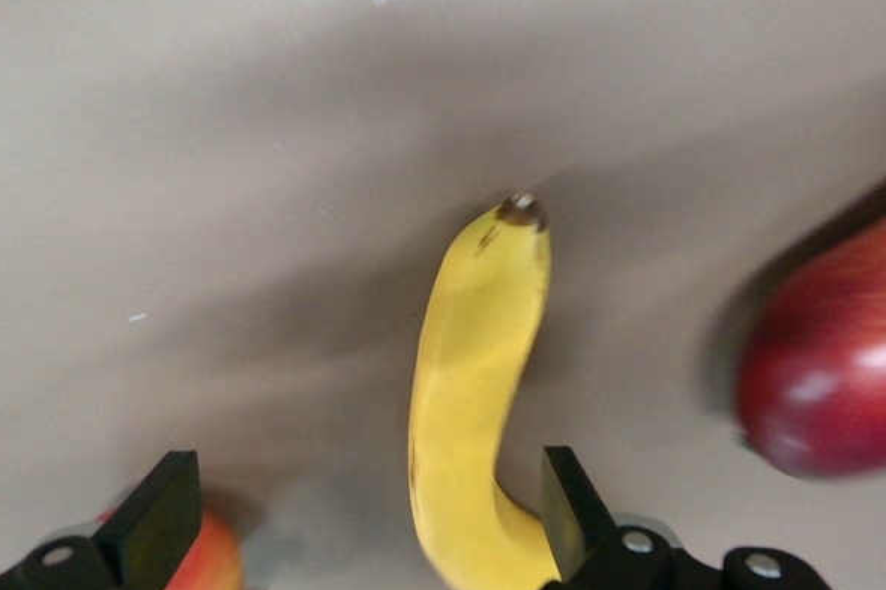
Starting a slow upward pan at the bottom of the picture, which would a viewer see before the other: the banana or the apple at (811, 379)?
The banana.
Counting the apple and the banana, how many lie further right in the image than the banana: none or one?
One.
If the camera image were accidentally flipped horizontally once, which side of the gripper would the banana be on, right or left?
Left.
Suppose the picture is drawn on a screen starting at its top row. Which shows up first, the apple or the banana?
The apple.
